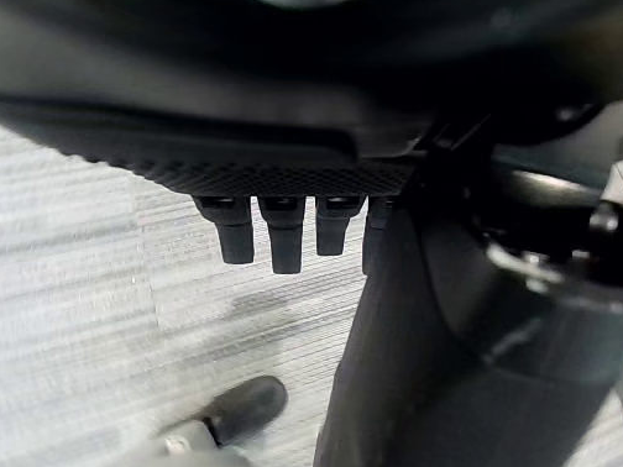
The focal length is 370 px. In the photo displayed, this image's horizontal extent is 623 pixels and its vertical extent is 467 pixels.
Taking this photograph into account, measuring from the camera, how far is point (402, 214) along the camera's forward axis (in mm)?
68

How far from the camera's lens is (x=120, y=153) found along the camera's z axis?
0.226 ft

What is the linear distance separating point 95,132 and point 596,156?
0.260 ft

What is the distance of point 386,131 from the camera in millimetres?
62

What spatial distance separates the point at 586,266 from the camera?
0.184ft

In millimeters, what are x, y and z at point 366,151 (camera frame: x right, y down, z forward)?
(10, -15, 67)

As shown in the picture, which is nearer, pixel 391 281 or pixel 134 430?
pixel 391 281

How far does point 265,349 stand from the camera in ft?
1.83

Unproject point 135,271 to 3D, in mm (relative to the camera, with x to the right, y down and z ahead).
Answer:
(-258, 56, 556)

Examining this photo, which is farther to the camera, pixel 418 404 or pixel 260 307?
pixel 260 307

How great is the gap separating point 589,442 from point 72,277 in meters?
0.85

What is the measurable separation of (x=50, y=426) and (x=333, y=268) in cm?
44.0

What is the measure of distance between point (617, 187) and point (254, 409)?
61.0 centimetres

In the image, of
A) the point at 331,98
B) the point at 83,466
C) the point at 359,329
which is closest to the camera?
the point at 331,98

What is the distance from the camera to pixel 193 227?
580 millimetres

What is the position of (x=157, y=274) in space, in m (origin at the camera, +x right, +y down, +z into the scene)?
(-0.227, 0.062, 0.558)

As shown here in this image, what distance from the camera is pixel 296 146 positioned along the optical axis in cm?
6.6

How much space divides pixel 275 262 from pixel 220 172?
0.355 feet

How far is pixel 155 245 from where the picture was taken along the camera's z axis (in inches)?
22.33

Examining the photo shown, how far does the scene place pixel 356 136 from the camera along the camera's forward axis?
0.06m

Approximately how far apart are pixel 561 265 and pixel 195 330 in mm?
552

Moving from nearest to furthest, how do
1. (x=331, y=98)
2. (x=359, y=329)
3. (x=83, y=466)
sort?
(x=331, y=98)
(x=359, y=329)
(x=83, y=466)

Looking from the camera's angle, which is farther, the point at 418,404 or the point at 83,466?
the point at 83,466
